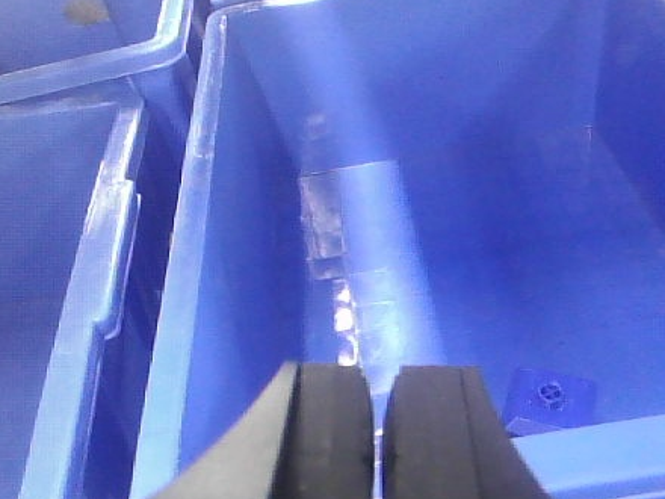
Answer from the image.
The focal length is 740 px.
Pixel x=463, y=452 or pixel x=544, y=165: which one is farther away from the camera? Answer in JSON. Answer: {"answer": "pixel x=544, y=165"}
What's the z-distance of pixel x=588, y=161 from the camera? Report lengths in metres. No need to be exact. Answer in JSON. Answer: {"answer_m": 0.66}
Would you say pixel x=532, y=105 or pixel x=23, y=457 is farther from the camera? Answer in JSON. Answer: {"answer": "pixel x=532, y=105"}
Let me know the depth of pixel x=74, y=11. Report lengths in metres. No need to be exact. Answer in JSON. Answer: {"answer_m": 0.82}
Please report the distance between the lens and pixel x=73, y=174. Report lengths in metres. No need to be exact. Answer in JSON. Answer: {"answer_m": 0.56}
